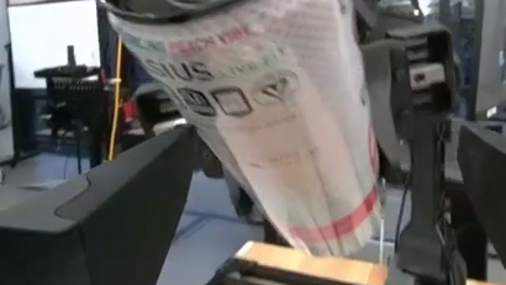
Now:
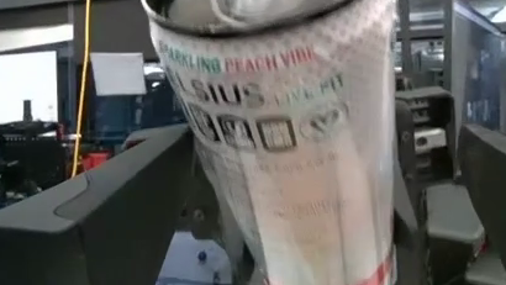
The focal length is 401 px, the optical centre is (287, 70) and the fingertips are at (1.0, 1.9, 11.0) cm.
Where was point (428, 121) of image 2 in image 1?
[426, 57]
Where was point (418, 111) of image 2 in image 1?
[414, 49]
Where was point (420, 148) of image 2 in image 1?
[417, 84]
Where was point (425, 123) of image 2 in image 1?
[422, 60]
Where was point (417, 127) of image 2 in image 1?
[413, 64]
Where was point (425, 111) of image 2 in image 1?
[422, 48]
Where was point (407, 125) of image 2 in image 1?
[402, 63]
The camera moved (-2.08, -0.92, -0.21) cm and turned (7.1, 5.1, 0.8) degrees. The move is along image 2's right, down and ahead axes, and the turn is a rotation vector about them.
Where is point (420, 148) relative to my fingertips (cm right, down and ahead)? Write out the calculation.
In image 1: (417, 84)
Lens distortion: small
With the camera's turn undone = (417, 84) rotated by (-7.1, -5.1, -0.8) degrees = (380, 132)
Parallax in x = 380 − 420 = -40 px
Pixels from centre = 380 − 287 = 93 px
Depth = (focal length × move right − pixels from centre × move ahead) ÷ parallax = (401 × (-2.08) − 93 × (-0.21)) ÷ (-40) = (-834.08 − (-19.53)) ÷ (-40) = -814.55 ÷ (-40) = 20.4 cm
Right of the camera = (x − centre x) × depth ÷ focal length = (420 − 287) × 20.4 ÷ 401 = 6.8 cm
Down from the camera = (y − centre y) × depth ÷ focal length = (148 − 70) × 20.4 ÷ 401 = 4.0 cm
Offset = (right, down, depth) − fingertips = (6.8, 4.0, 20.4) − (1.0, 1.9, 11.0) = (5.8, 2.1, 9.4) cm
Would closing now pinch that exact spot? no
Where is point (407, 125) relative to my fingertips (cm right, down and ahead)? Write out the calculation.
In image 1: (402, 63)
Lens distortion: small
With the camera's turn undone = (402, 63) rotated by (-7.1, -5.1, -0.8) degrees = (365, 111)
Parallax in x = 365 − 407 = -42 px
Pixels from centre = 365 − 287 = 78 px
Depth = (focal length × move right − pixels from centre × move ahead) ÷ parallax = (401 × (-2.08) − 78 × (-0.21)) ÷ (-42) = (-834.08 − (-16.38)) ÷ (-42) = -817.7 ÷ (-42) = 19.5 cm
Right of the camera = (x − centre x) × depth ÷ focal length = (407 − 287) × 19.5 ÷ 401 = 5.8 cm
Down from the camera = (y − centre y) × depth ÷ focal length = (125 − 70) × 19.5 ÷ 401 = 2.7 cm
Offset = (right, down, depth) − fingertips = (5.8, 2.7, 19.5) − (1.0, 1.9, 11.0) = (4.8, 0.8, 8.5) cm
Would closing now pinch that exact spot? no
